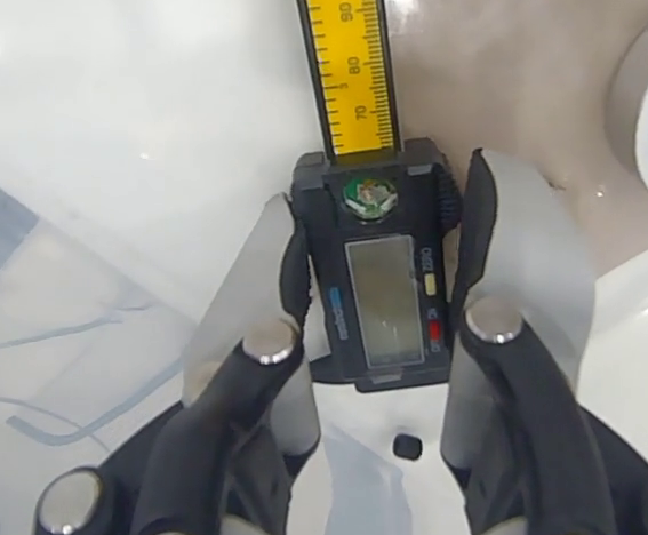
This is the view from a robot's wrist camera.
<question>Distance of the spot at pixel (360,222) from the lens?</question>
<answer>11.1 cm.</answer>
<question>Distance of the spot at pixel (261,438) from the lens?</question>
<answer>8.3 cm.</answer>
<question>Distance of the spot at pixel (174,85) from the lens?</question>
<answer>11.2 cm.</answer>
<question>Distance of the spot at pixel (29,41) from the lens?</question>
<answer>10.7 cm.</answer>
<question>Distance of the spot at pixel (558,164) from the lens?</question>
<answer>12.0 cm.</answer>
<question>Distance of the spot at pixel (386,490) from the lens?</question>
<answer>19.0 cm.</answer>
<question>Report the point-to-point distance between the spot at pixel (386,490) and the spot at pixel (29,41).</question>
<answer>16.5 cm.</answer>
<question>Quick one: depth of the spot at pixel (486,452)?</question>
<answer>8.1 cm.</answer>
